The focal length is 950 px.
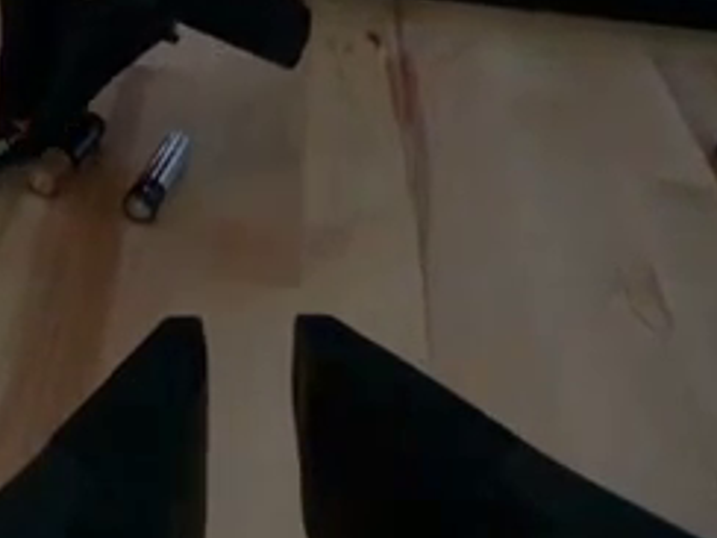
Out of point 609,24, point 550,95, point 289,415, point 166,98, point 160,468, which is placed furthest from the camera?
point 609,24

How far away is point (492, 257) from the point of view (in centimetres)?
39.5

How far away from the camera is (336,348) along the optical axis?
97 mm

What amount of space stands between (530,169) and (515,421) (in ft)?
0.504

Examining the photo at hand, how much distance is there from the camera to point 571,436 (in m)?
0.330

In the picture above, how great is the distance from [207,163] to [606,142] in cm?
19.4

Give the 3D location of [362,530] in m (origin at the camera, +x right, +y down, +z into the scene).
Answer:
(0.000, 0.022, 0.084)

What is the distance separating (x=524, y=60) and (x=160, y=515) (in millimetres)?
496

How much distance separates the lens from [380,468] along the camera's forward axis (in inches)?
3.06

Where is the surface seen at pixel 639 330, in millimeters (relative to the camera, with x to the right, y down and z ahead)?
(99, 22, 377)

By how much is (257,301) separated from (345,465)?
0.265 m

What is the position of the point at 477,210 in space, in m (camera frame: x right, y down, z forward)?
(0.048, -0.025, 0.418)

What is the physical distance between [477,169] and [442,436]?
0.371 meters

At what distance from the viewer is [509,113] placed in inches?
19.04

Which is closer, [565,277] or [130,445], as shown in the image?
[130,445]

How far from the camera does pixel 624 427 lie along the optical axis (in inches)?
13.32

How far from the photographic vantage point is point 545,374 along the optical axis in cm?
35.1

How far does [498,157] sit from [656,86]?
128 mm

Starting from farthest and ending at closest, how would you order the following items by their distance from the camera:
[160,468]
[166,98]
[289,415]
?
1. [166,98]
2. [289,415]
3. [160,468]

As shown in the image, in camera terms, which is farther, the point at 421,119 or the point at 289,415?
the point at 421,119

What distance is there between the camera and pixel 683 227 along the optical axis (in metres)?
0.434

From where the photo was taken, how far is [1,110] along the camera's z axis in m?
0.368

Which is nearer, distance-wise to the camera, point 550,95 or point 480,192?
point 480,192
